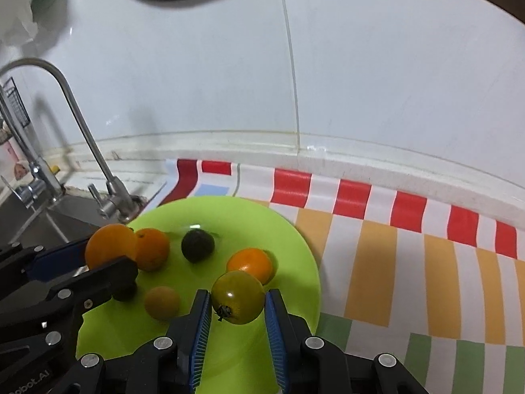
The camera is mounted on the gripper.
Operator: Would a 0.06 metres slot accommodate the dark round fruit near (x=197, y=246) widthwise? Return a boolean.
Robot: true
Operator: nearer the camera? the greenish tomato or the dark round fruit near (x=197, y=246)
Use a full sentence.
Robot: Between the dark round fruit near (x=197, y=246) and the greenish tomato, the nearer to the camera turns out to be the greenish tomato.
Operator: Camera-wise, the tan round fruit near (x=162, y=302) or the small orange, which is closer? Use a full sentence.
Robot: Of the tan round fruit near (x=162, y=302) and the small orange, nearest the camera position is the tan round fruit.
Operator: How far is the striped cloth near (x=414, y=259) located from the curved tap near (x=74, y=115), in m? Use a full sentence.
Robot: The actual distance between the striped cloth and the curved tap is close to 0.387 metres.
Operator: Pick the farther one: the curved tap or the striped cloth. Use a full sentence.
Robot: Of the two, the curved tap and the striped cloth, the farther is the curved tap.
